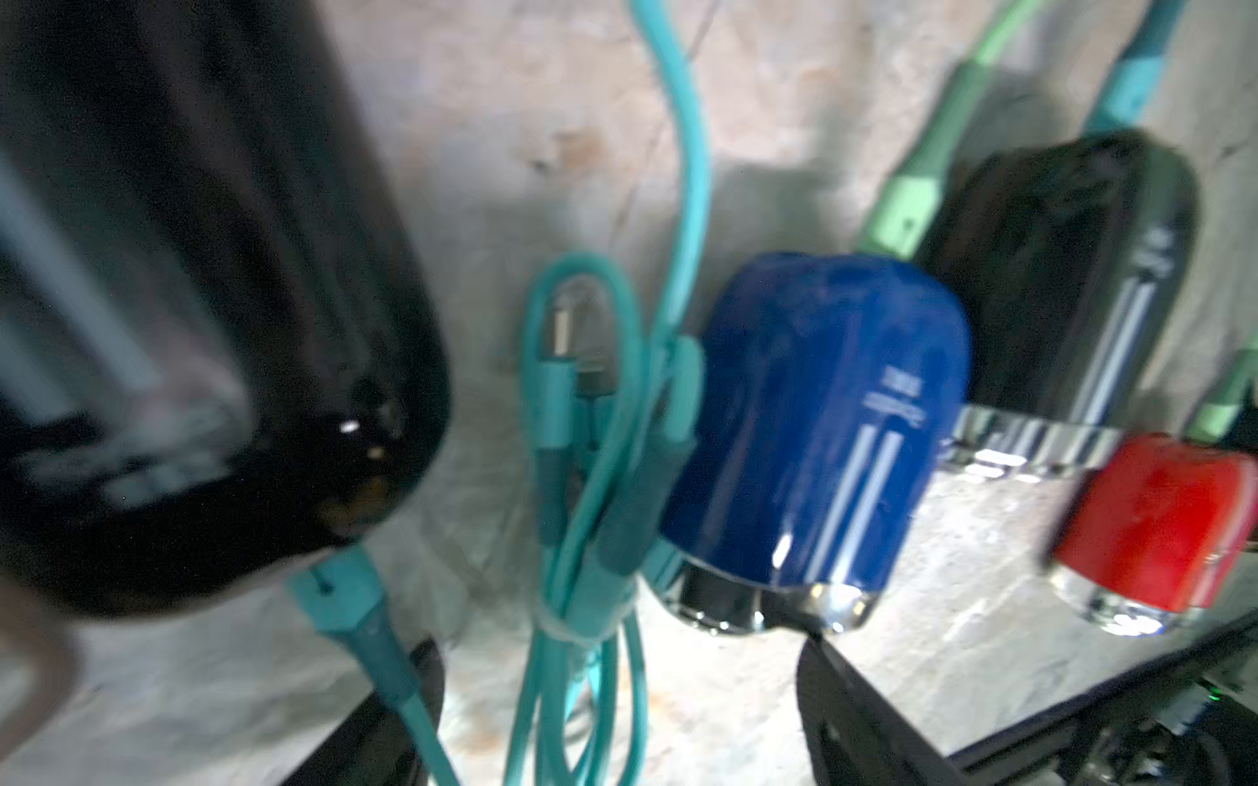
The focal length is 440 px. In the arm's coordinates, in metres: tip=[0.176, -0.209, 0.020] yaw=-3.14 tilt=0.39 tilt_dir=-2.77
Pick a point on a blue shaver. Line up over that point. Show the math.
Blue shaver: at (810, 435)
Where the gripper would land: (621, 649)
Offset right in the picture ≈ 0.028 m
Offset up in the picture ≈ 0.049 m
Picture right, in the arm's axes = (cos(yaw), sin(yaw)) = (cos(-3.14), sin(-3.14)) = (-1.000, -0.002)
Picture up, in the arm's axes = (-sin(yaw), cos(yaw)) = (0.002, -1.000)
Move = offset right · picture right + offset up · picture up = 0.028 · (-1.000, -0.002) + 0.049 · (0.002, -1.000) = (-0.028, -0.049) m
Target = tip + move = (0.176, -0.209) + (-0.028, -0.049) = (0.148, -0.258) m
Distance to move = √((-0.028)² + (-0.049)²) = 0.056 m
Lined up before moving (within 0.02 m)? 0.056 ≥ 0.02, so no
